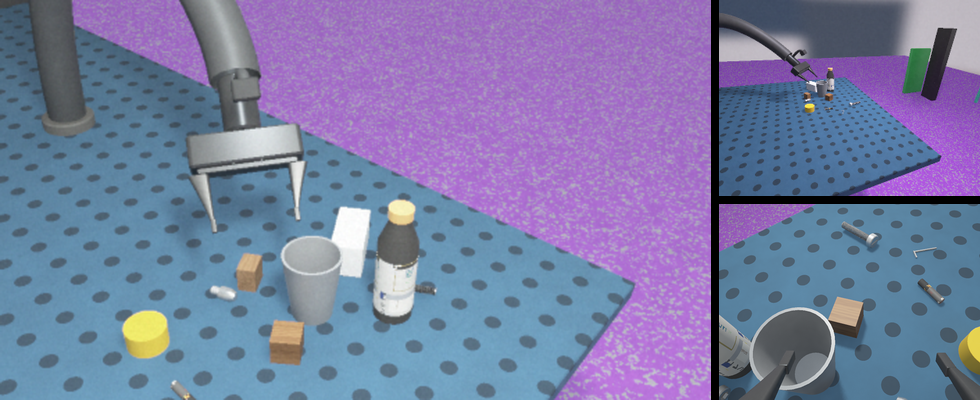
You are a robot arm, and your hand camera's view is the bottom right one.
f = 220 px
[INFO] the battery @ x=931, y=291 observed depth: 30.4 centimeters
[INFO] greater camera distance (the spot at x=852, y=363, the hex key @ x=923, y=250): the hex key @ x=923, y=250
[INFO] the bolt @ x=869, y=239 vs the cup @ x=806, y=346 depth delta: 9.6 centimeters
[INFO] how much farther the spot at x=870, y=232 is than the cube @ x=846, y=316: 13.0 centimeters
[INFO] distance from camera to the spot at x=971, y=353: 23.5 centimeters
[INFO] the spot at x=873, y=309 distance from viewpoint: 30.6 centimeters
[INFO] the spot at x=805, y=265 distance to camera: 36.0 centimeters
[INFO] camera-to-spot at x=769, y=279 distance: 35.0 centimeters
